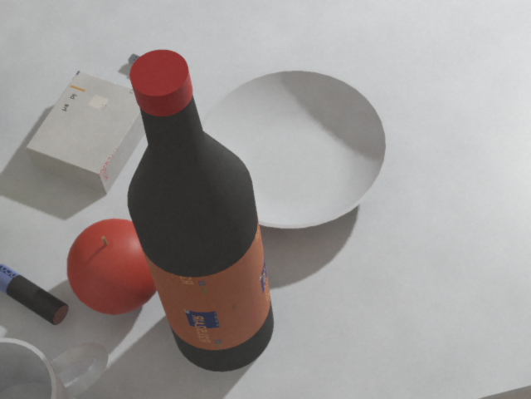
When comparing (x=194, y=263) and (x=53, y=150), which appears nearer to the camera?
(x=194, y=263)

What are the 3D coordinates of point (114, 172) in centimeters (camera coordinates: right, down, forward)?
(-12.3, -2.2, 84.8)

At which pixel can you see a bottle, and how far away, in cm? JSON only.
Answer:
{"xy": [197, 224], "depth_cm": 59.3}

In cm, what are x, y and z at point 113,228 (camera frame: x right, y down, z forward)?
(-11.1, 2.1, 75.6)

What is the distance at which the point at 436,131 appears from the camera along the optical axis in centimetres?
85.7

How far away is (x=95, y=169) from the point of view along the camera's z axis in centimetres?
82.6

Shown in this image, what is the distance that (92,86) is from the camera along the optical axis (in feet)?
2.857

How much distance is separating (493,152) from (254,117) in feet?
0.647

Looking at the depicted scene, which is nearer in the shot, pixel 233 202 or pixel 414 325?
pixel 233 202

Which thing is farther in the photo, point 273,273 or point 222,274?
point 273,273

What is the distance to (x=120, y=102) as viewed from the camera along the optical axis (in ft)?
2.820

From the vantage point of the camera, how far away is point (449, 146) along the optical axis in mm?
848

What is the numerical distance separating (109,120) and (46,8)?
0.175 m

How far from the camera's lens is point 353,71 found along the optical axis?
896 millimetres

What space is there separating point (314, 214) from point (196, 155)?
25.7cm

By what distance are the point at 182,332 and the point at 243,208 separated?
14.8cm

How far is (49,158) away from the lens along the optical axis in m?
0.839

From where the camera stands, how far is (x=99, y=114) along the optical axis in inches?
33.66
